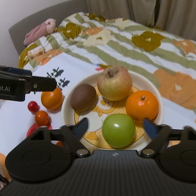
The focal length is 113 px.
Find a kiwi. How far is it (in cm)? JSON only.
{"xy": [83, 97], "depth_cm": 21.9}
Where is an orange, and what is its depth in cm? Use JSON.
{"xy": [142, 104], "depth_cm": 18.5}
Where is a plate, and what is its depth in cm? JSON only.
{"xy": [110, 108], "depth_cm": 23.7}
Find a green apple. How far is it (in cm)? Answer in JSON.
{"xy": [118, 130], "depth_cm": 15.5}
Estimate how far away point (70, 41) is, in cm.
89.2
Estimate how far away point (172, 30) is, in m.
0.915
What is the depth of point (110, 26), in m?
0.999
